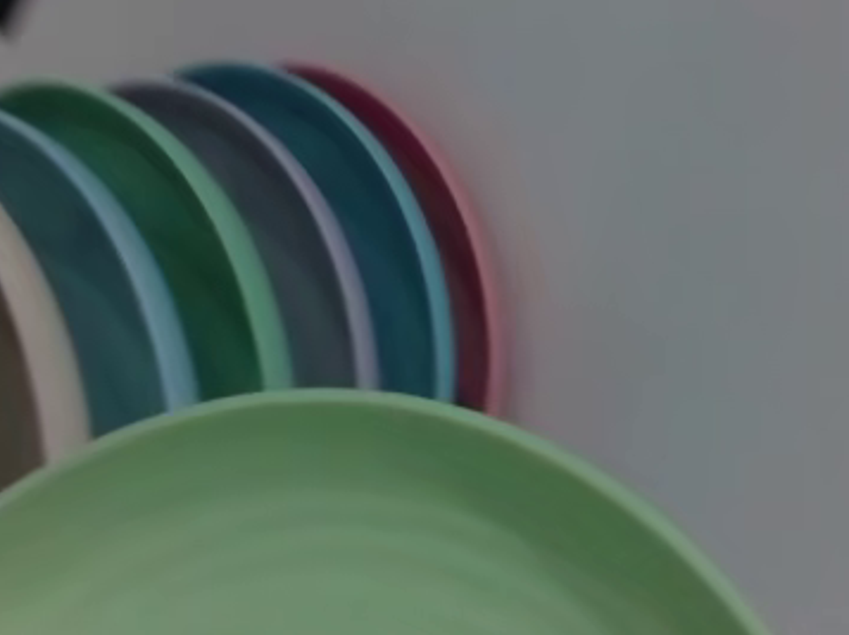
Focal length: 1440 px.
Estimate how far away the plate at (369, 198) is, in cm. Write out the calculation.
Real size ≈ 13.3 cm
Opposite edges: (253, 67), (453, 374)
Size in the image = sqrt((453 - 253)^2 + (374 - 67)^2) = 366 px
Distance = focal length * real size / size in the image = 1440 * 13.3 / 366 = 52.3 cm
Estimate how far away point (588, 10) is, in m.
0.472
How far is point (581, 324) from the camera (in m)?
0.497
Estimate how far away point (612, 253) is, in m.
0.484
